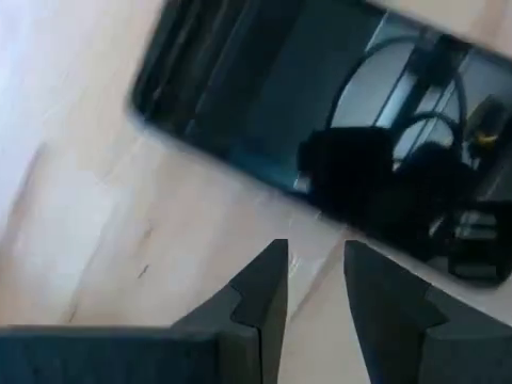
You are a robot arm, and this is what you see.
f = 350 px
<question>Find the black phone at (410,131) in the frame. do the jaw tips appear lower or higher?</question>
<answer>lower</answer>
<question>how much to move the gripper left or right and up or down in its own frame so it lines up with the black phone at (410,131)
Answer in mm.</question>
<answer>36 right, then 34 up</answer>
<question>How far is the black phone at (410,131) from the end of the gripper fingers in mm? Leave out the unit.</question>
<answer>58</answer>
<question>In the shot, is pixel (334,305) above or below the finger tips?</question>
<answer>below</answer>
